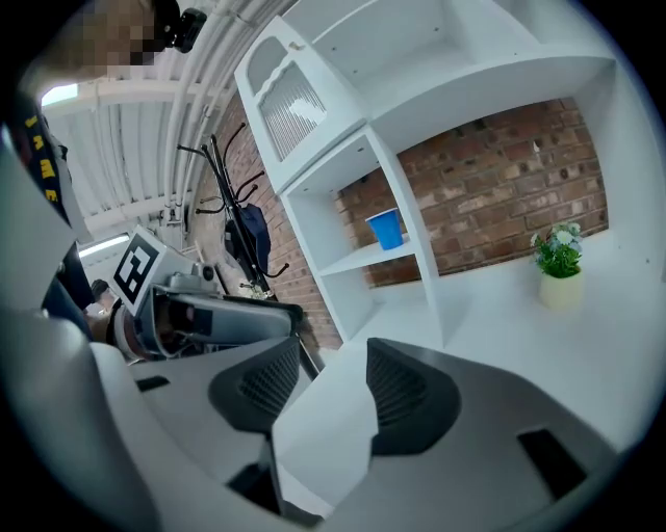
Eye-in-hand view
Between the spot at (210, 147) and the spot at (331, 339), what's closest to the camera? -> The spot at (331, 339)
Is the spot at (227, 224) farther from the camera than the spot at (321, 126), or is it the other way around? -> The spot at (227, 224)
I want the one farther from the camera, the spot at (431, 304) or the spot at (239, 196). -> The spot at (239, 196)
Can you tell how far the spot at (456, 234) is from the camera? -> 0.461m
